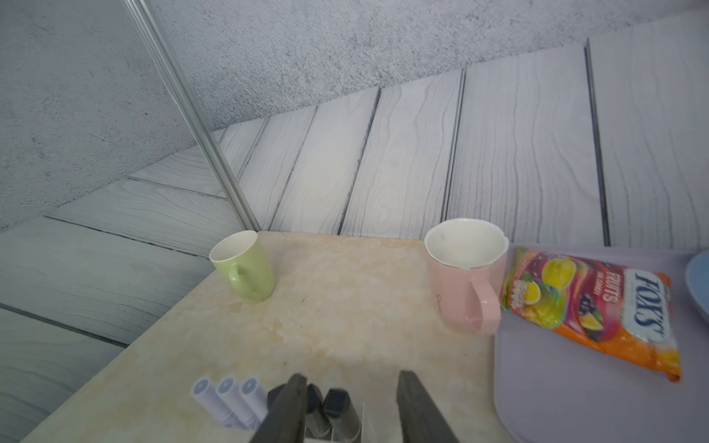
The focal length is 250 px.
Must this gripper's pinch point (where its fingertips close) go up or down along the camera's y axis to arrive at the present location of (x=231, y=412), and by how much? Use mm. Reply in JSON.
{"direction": "down", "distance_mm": 89}

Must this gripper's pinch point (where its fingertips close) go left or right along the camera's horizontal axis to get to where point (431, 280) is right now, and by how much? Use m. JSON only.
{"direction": "right", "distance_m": 0.087}

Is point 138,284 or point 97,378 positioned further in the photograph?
point 138,284

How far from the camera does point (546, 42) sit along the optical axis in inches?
11.69

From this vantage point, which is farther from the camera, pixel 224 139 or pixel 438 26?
pixel 224 139

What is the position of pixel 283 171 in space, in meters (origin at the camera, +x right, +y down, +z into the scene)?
(-0.148, -0.131, 0.540)

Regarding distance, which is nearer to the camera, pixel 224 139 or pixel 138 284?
pixel 138 284

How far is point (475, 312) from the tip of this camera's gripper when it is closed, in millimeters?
207

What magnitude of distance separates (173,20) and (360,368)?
0.644m

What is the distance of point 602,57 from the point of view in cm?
28.4

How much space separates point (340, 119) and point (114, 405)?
51.2cm

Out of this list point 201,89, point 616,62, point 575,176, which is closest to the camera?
point 616,62

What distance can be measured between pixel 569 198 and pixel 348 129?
1.136 ft

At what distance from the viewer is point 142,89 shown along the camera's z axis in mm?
474

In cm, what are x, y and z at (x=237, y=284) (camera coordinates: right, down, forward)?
(-16.9, 6.8, 37.2)

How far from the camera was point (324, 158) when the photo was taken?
48.3 cm

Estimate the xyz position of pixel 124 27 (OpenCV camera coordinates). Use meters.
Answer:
(-0.405, -0.351, 0.446)

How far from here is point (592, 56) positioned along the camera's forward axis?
0.941 feet

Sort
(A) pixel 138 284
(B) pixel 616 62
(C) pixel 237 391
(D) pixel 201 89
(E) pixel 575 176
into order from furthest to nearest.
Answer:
1. (D) pixel 201 89
2. (A) pixel 138 284
3. (E) pixel 575 176
4. (B) pixel 616 62
5. (C) pixel 237 391

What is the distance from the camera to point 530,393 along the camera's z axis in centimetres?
22.6

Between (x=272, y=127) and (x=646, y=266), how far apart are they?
1.951ft

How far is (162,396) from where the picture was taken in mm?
325

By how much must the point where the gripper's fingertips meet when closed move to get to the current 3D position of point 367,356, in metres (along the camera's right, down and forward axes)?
(0.020, 0.084, 0.204)

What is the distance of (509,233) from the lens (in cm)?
39.5

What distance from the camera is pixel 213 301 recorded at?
455 mm

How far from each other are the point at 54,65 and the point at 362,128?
0.478m

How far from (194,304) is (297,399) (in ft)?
1.574
